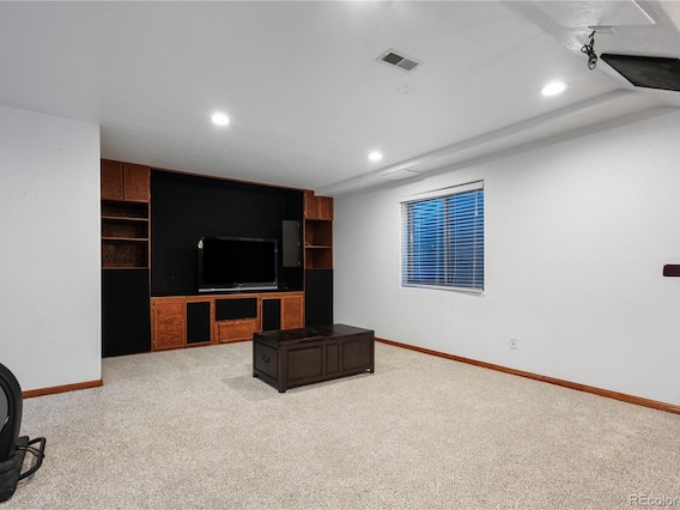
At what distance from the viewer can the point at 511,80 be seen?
112 inches

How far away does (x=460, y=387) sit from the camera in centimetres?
368

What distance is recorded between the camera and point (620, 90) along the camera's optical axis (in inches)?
118

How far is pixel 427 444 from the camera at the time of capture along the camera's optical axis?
97.5 inches

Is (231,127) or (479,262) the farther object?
(479,262)

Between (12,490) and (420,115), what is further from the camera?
(420,115)

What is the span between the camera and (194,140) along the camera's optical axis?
4.05 metres

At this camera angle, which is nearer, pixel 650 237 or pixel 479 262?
pixel 650 237

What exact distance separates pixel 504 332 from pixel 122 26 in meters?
4.32

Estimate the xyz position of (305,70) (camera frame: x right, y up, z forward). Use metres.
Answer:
(-0.24, 1.27, 2.62)

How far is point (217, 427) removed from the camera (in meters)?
2.67

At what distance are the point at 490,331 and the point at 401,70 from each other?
10.1 ft

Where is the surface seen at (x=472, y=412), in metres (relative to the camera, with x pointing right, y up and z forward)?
(1.03, -1.24, 3.04)

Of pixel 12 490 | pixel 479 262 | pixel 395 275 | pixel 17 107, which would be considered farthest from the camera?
pixel 395 275

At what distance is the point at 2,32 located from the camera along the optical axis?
2.12 m

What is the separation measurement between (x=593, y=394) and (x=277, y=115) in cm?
379

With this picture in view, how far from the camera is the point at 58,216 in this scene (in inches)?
133

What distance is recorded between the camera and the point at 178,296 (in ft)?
17.3

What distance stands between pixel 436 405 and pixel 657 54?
2781mm

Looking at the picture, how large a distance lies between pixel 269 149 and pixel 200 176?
1.82 m

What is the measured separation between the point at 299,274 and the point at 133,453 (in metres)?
4.47

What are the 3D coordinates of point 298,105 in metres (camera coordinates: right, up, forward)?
(-0.35, 1.26, 3.21)

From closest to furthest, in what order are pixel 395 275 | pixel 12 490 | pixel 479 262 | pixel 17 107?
1. pixel 12 490
2. pixel 17 107
3. pixel 479 262
4. pixel 395 275
